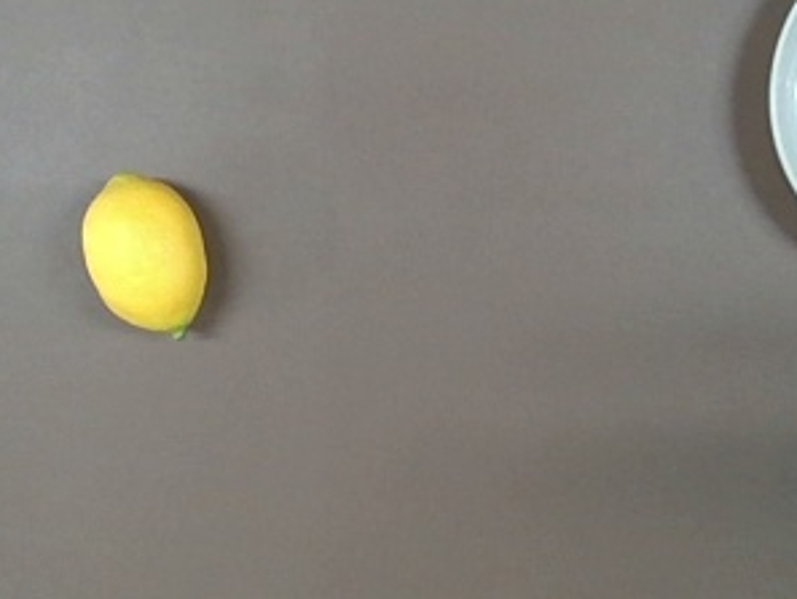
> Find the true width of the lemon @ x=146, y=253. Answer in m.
I'd put it at 0.06 m.
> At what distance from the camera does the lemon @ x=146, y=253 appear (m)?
That's 0.55 m.
